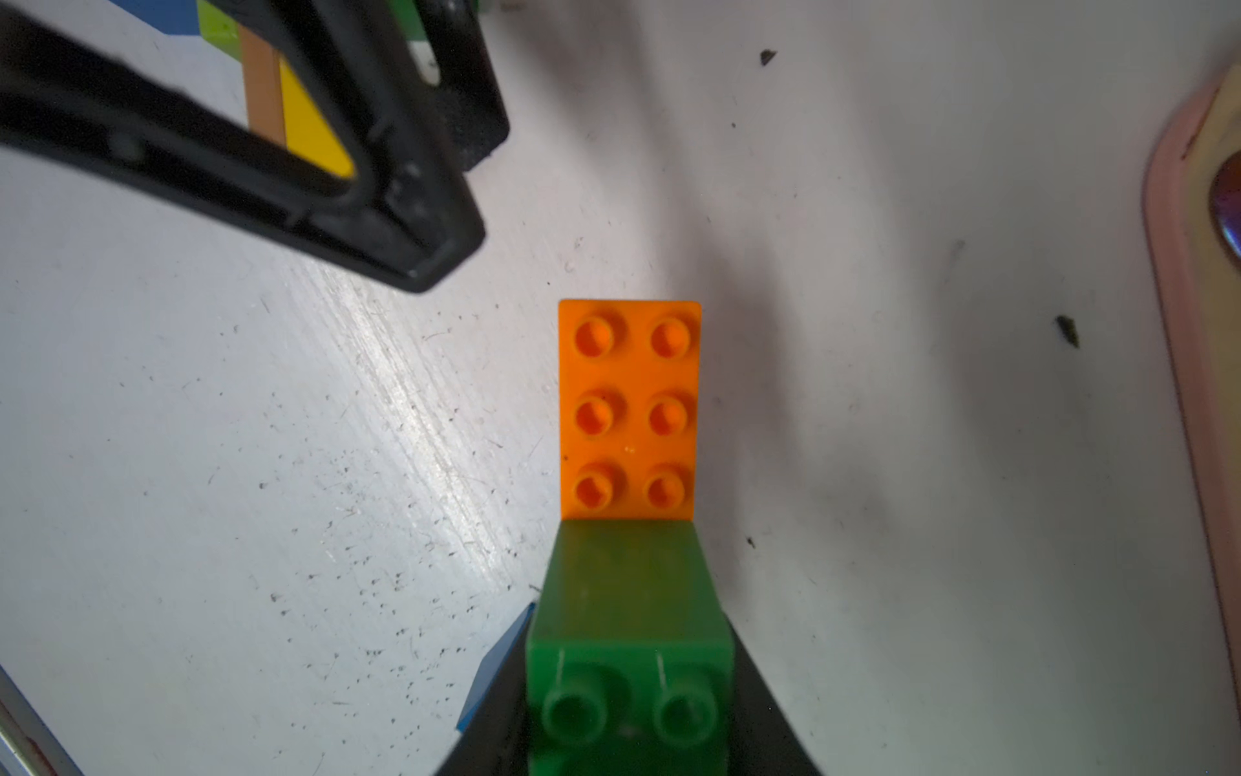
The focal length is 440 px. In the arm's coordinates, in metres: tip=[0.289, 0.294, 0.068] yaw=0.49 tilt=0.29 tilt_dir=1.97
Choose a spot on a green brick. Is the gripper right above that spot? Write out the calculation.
Green brick: pixel (631, 604)
Spot straight below the gripper: (624, 631)
Offset right in the picture ≈ 0.001 m
Offset up in the picture ≈ 0.020 m
Picture right, in the arm's axes = (cos(yaw), sin(yaw)) = (cos(0.49), sin(0.49)) = (0.882, 0.471)
Picture up, in the arm's axes = (-sin(yaw), cos(yaw)) = (-0.471, 0.882)
Move = offset right * picture right + offset up * picture up = 0.001 * (0.882, 0.471) + 0.020 * (-0.471, 0.882) = (-0.009, 0.018) m
New position = tip + move = (0.289, 0.294) + (-0.009, 0.018) = (0.280, 0.312) m
Length of the move = sqrt((-0.009)^2 + 0.018^2) = 0.02012 m
Lined up (within 0.02 m)? 0.02012 >= 0.02, so no
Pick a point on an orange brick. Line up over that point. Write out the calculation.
Orange brick: pixel (629, 410)
Spot straight below the gripper: (624, 631)
Offset right in the picture ≈ 0.001 m
Offset up in the picture ≈ 0.045 m
Picture right, in the arm's axes = (cos(yaw), sin(yaw)) = (cos(0.49), sin(0.49)) = (0.882, 0.471)
Picture up, in the arm's axes = (-sin(yaw), cos(yaw)) = (-0.471, 0.882)
Move = offset right * picture right + offset up * picture up = 0.001 * (0.882, 0.471) + 0.045 * (-0.471, 0.882) = (-0.020, 0.040) m
New position = tip + move = (0.289, 0.294) + (-0.020, 0.040) = (0.269, 0.334) m
Length of the move = sqrt((-0.020)^2 + 0.040^2) = 0.045 m
Lined up to begin with (within 0.02 m)? 0.045 >= 0.02, so no
